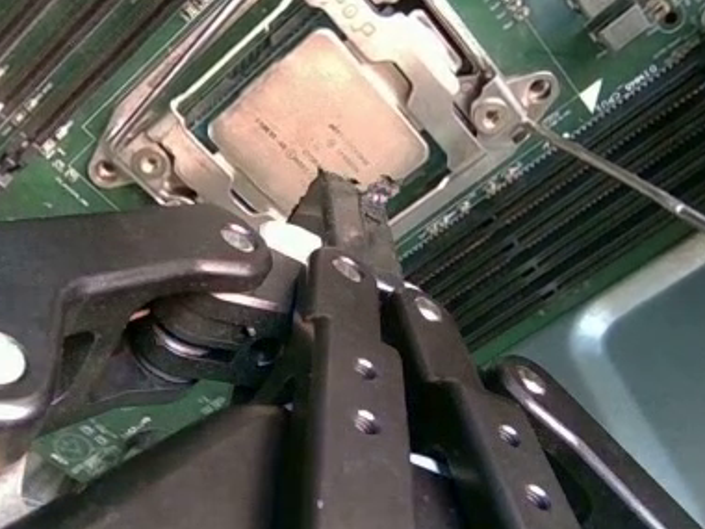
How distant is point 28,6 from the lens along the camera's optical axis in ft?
0.513

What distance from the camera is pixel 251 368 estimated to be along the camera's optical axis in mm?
114

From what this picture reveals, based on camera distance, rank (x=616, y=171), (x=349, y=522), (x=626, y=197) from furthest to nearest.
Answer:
1. (x=626, y=197)
2. (x=616, y=171)
3. (x=349, y=522)

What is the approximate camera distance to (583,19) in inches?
6.85

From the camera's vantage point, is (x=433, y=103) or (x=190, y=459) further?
(x=433, y=103)

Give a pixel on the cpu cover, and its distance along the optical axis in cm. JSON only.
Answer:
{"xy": [433, 32], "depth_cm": 16.6}

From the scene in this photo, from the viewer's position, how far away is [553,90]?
0.181 m

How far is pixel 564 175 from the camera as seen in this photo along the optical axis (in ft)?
0.636

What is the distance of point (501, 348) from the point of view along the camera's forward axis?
0.731 ft

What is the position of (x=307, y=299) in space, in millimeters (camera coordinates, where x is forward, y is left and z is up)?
(107, 7, -5)

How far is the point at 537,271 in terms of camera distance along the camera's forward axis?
0.678 ft

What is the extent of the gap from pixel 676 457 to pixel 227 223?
12.3 cm

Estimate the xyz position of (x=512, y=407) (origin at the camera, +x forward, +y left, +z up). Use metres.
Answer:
(0.102, -0.021, -0.019)

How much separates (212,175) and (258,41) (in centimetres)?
3.4

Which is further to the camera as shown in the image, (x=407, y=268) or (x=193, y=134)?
(x=407, y=268)

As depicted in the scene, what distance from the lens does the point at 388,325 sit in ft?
0.384

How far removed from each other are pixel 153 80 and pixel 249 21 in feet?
0.088

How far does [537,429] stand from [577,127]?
101 mm
